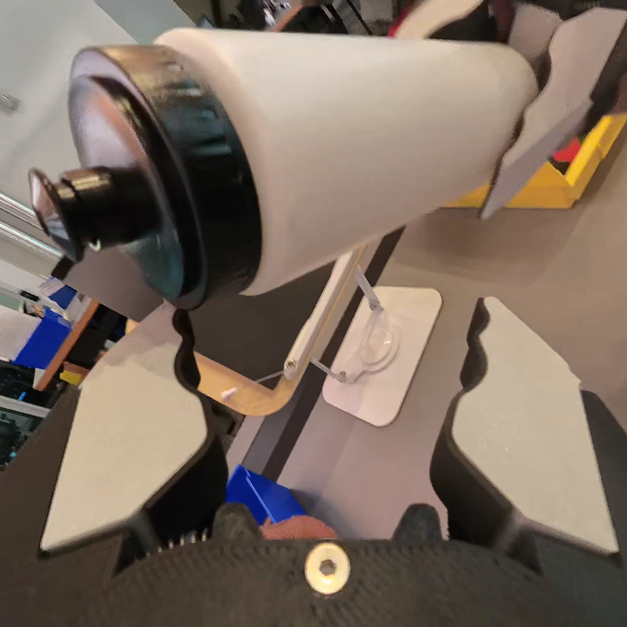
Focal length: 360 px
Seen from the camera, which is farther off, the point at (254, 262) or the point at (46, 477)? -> point at (254, 262)
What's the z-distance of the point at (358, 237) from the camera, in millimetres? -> 119
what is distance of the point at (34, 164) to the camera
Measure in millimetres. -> 3718
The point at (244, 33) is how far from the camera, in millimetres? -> 92
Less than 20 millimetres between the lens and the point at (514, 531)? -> no
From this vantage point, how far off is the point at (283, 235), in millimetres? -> 92
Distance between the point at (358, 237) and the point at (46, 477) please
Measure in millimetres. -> 99
